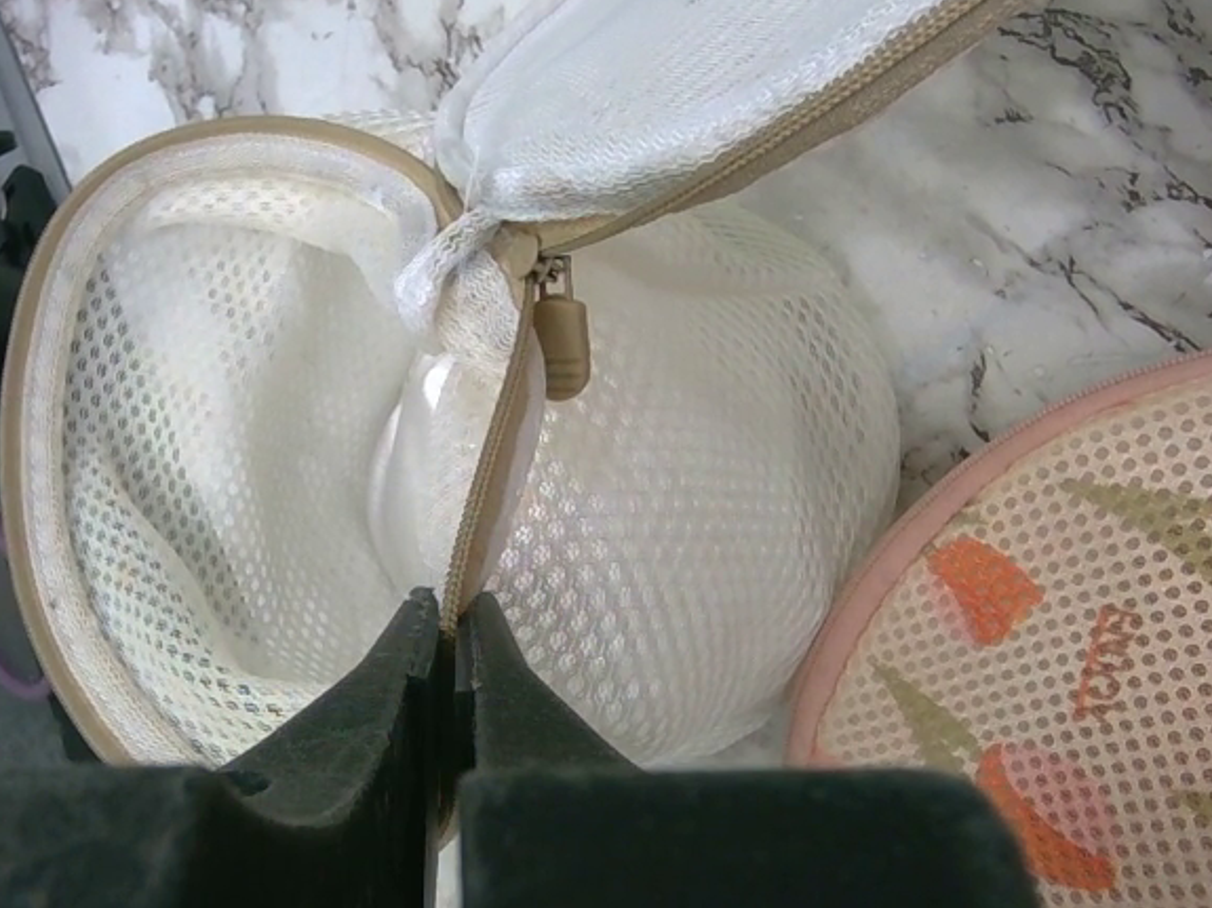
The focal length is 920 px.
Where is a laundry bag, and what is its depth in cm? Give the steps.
Location: (266, 386)
Edge pixels: (6, 374), (885, 370)
Apparent size = √((885 - 6)² + (374 - 370)²) = 879 px
Physical size ≈ 21.2 cm
Distance from the camera = focal length × physical size / apparent size = 920 × 21.2 / 879 = 22.2 cm
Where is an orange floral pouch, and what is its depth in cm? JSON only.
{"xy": [1099, 645], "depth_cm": 16.9}
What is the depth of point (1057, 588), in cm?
17.2
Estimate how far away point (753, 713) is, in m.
0.210
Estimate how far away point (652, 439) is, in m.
0.186
